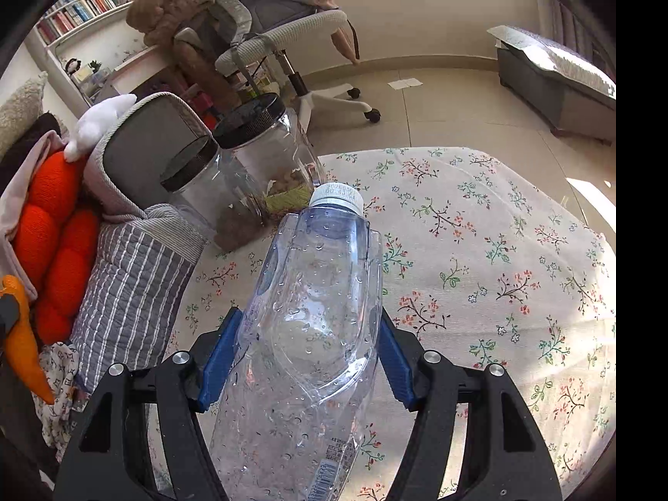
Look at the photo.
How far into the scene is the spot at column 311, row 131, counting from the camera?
961 millimeters
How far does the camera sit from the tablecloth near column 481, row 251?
208 millimeters
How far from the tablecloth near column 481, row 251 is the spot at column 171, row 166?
398 millimeters
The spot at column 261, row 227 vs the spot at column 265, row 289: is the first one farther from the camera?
yes
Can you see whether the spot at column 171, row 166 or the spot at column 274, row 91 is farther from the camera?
the spot at column 274, row 91
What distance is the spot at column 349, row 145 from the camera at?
813 millimeters
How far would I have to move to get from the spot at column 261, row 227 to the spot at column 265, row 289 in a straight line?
252 millimeters
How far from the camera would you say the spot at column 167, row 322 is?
333 millimeters
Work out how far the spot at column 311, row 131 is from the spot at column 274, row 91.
671 millimeters
